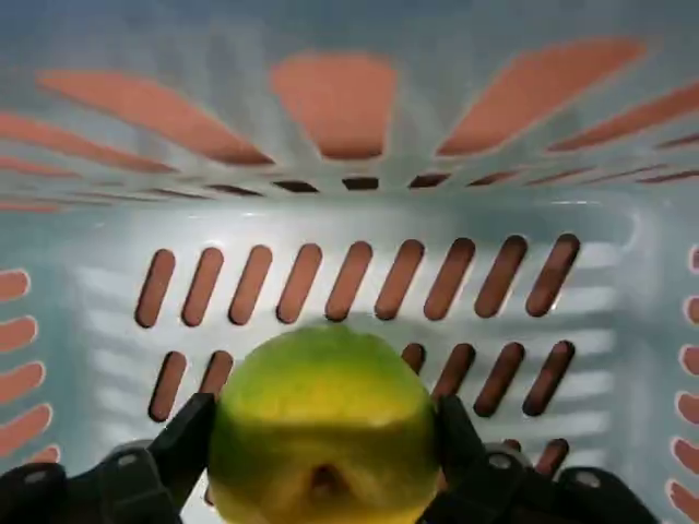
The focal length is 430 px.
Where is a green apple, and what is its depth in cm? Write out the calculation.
Pixel: (322, 383)
Opposite edges: (214, 424), (434, 424)
Size in the image = 434 - 214 = 220 px
Real size ≈ 6.7 cm
Distance = focal length · real size / size in the image = 430 · 6.7 / 220 = 13.1 cm
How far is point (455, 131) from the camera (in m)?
0.06
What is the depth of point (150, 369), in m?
0.20
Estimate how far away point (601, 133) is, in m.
0.06
